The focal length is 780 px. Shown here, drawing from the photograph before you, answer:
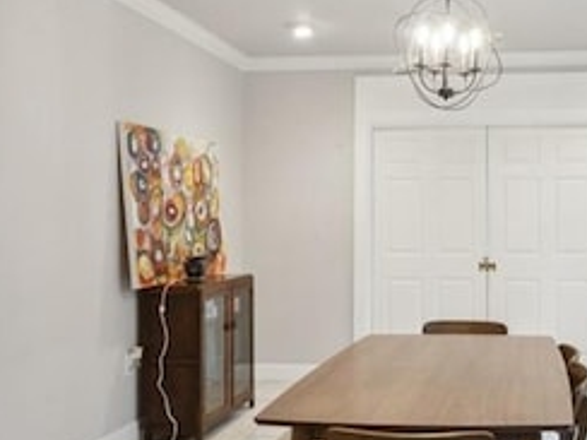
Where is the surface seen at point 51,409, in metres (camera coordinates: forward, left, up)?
(3.78, 1.08, -0.88)

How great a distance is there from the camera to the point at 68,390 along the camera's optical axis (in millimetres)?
3916

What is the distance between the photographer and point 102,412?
420 centimetres

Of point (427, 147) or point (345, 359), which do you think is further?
point (427, 147)

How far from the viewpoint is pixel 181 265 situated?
4.90 meters

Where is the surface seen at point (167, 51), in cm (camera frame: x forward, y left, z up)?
(496, 72, 101)

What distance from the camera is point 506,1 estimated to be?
4352 mm

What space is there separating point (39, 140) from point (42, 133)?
4cm

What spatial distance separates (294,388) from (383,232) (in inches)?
143

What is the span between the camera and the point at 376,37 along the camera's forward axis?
5322 mm

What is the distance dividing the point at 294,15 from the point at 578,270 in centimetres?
275

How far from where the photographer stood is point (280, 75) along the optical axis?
614cm

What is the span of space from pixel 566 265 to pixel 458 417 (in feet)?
13.1

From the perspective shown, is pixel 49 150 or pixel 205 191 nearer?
pixel 49 150

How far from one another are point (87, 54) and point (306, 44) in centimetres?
195

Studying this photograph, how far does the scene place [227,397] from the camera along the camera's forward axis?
4839mm

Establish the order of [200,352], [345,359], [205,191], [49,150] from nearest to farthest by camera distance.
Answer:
1. [345,359]
2. [49,150]
3. [200,352]
4. [205,191]

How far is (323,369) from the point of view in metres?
2.71

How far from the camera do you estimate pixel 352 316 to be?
5923 mm

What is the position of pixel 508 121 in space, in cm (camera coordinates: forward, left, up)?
(565, -162, 74)

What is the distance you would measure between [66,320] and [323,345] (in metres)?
2.52

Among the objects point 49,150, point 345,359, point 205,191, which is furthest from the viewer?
point 205,191

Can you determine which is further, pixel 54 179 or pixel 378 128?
pixel 378 128
